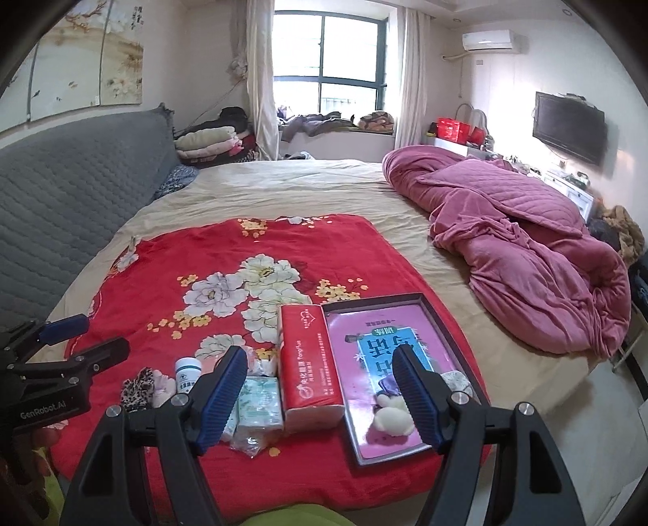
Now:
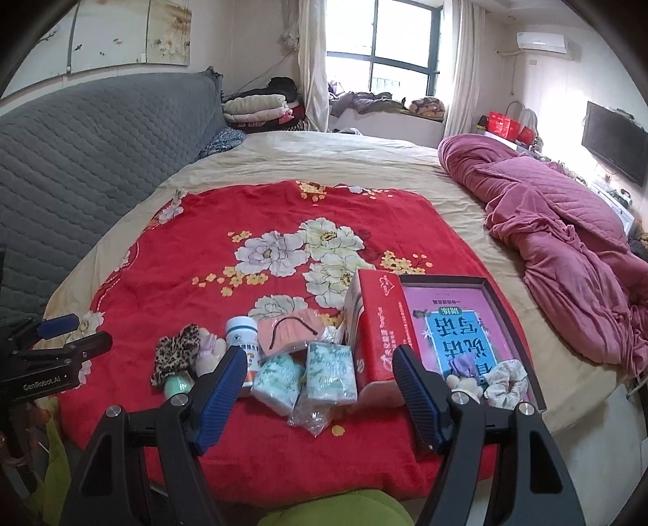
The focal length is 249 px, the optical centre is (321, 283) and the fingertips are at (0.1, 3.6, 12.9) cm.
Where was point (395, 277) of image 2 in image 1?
[318, 309]
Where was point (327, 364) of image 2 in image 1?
[254, 395]
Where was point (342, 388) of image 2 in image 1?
[268, 415]
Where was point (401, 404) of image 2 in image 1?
[335, 425]
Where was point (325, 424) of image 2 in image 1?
[260, 447]
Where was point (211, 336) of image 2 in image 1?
[163, 377]
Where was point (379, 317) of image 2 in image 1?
[298, 349]
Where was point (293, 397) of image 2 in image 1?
[231, 425]
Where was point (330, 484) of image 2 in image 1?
[270, 500]
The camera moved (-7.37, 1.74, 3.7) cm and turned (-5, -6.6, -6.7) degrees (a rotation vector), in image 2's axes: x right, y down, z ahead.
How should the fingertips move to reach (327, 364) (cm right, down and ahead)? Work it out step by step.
Match in image 1: (254, 395)
Lens distortion: too large to triangulate
Depth ≈ 27.5 cm
Right of the camera ≈ 0.7 cm
Down from the camera ≈ 9.3 cm
Offset = (right, down, depth) - fingertips = (0.7, 9.3, 27.5) - (0.1, 3.6, 12.9) = (0.6, 5.7, 14.6) cm
Is that point where the fingertips would close? no
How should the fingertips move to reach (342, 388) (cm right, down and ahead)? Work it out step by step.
Match in image 1: (268, 415)
Lens distortion: too large to triangulate
Depth ≈ 25.4 cm
Right of the camera ≈ 2.3 cm
Down from the camera ≈ 11.5 cm
Offset = (right, down, depth) - fingertips = (2.3, 11.5, 25.4) - (0.1, 3.6, 12.9) = (2.2, 7.9, 12.5) cm
Is that point where the fingertips would close? no
